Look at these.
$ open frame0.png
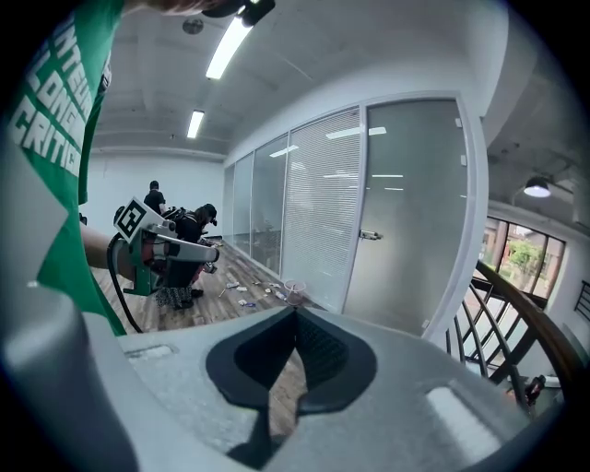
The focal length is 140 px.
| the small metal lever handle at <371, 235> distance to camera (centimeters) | 122 |
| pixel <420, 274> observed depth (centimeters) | 93 |
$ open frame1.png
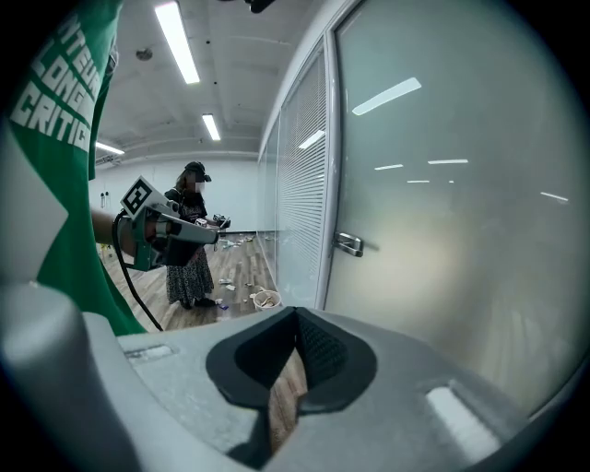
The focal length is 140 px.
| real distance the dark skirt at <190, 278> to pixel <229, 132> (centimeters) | 444 |
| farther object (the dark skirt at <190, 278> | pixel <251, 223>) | pixel <251, 223> |
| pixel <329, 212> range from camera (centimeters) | 62 |
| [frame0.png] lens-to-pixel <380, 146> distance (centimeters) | 105 |
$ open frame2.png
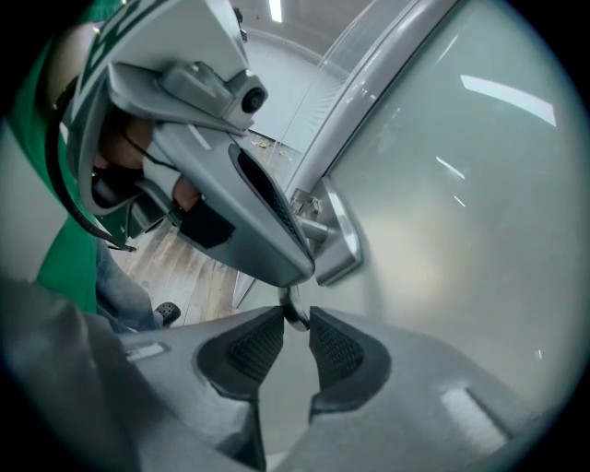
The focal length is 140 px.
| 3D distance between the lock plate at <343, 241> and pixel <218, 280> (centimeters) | 116 |
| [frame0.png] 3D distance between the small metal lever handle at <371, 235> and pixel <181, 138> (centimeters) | 532 |
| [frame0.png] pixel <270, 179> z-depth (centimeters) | 222 |
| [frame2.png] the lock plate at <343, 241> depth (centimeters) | 16 |
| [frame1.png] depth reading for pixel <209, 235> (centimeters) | 24 |
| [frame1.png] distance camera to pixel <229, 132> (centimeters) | 355 |
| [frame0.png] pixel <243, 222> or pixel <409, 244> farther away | pixel <243, 222> |
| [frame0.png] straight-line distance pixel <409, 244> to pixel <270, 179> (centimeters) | 212 |
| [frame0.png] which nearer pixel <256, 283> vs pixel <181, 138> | pixel <256, 283> |
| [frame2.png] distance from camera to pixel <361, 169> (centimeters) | 17 |
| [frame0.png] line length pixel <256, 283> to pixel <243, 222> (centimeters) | 156 |
